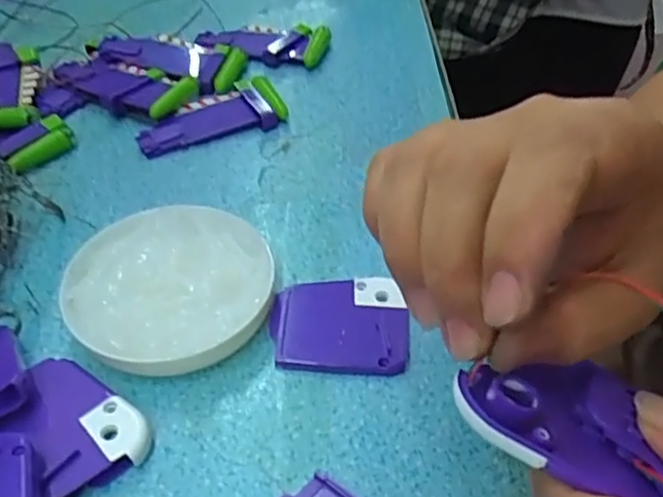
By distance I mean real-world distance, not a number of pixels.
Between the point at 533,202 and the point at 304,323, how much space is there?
0.16 m

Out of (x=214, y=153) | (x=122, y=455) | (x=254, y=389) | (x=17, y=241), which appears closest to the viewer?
(x=122, y=455)

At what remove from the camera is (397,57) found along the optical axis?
1.450ft

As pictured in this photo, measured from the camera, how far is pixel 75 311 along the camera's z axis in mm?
265

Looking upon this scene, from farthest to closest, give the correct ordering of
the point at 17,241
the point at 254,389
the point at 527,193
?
1. the point at 17,241
2. the point at 254,389
3. the point at 527,193

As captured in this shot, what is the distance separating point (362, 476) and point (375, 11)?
37.6 centimetres

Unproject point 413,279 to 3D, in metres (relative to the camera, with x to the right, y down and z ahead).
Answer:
(0.021, 0.009, 0.161)

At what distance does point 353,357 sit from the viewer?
0.857ft

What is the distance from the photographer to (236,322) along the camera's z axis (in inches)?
10.21

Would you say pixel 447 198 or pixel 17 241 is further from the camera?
pixel 17 241

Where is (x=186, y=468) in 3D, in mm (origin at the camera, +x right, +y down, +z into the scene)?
(-56, 85, 232)

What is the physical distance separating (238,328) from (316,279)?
0.188 ft

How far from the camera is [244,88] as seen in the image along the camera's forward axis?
16.01 inches

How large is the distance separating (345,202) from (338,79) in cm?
12.2

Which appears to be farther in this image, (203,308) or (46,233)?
(46,233)

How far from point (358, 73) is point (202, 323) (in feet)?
0.78

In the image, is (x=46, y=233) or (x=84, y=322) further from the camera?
(x=46, y=233)

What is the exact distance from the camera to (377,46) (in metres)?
0.46

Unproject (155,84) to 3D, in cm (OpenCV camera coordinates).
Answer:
(-11.0, -10.0, 40.5)

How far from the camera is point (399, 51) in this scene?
17.67 inches

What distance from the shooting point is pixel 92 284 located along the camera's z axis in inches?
10.80

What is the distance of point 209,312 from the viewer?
0.27 m
